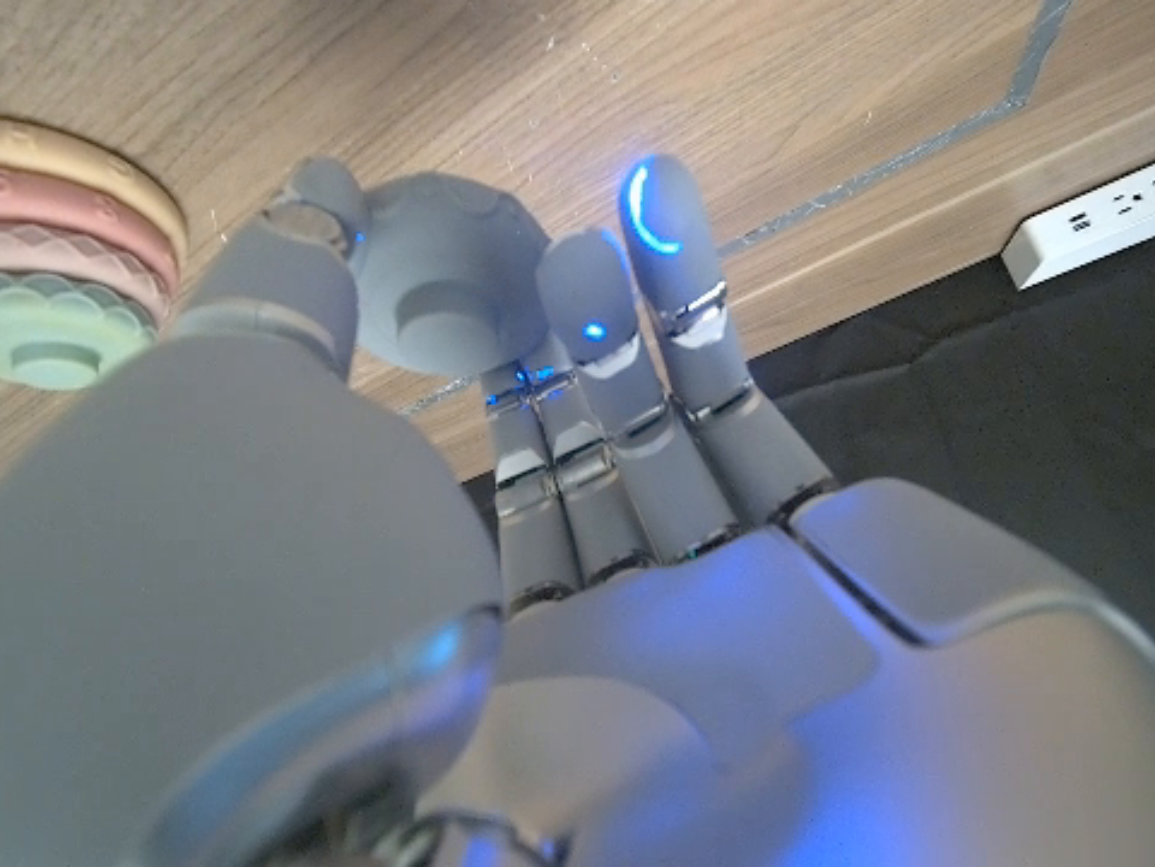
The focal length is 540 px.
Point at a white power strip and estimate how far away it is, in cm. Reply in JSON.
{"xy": [1146, 203], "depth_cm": 48.2}
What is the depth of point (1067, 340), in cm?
54.3
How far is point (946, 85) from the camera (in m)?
0.322
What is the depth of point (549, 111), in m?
0.264
